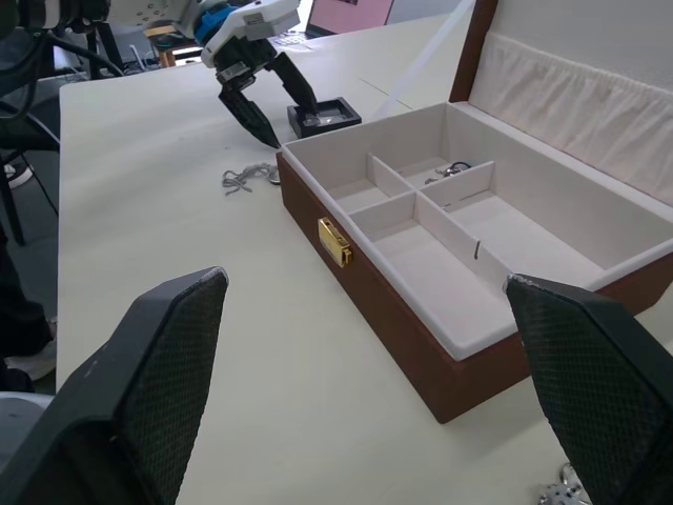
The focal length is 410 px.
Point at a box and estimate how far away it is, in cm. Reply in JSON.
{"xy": [550, 204], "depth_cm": 29.9}
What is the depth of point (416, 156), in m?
0.376
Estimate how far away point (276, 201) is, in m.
0.365
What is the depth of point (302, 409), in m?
0.219
